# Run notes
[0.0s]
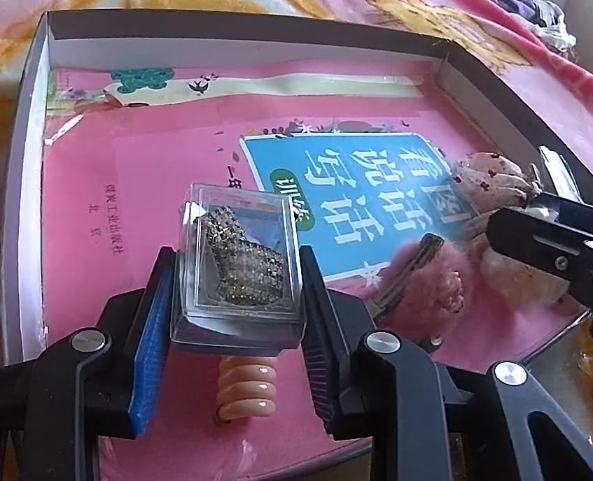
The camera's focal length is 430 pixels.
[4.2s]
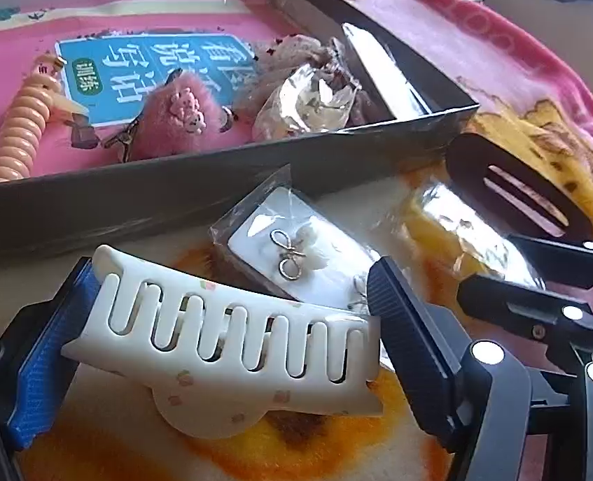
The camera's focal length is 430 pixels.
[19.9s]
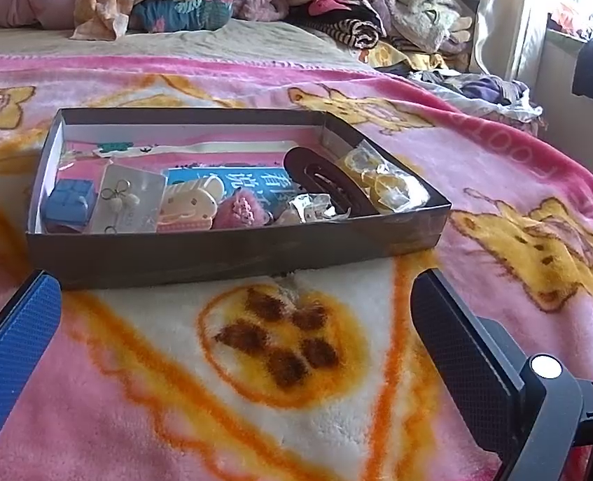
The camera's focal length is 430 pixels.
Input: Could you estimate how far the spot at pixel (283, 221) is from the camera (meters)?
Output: 0.301 metres
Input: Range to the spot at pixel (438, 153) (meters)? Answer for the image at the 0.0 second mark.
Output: 0.252 metres
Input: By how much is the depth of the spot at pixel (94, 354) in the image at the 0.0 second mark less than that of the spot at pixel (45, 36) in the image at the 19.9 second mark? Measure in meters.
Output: 0.844 metres
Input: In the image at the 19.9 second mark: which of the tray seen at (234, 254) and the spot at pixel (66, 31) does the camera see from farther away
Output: the spot at pixel (66, 31)
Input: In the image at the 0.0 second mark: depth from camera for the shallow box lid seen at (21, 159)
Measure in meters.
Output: 0.123 metres
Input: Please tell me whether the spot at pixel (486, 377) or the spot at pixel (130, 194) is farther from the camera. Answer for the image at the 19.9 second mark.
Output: the spot at pixel (130, 194)
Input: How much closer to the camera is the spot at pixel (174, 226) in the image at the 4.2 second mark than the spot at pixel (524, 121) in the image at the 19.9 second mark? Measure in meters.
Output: 1.170 metres
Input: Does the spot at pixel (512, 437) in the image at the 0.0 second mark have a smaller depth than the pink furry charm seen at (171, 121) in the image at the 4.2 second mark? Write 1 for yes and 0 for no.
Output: 1
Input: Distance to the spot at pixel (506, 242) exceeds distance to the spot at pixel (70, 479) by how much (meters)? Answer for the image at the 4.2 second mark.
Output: 0.097 metres
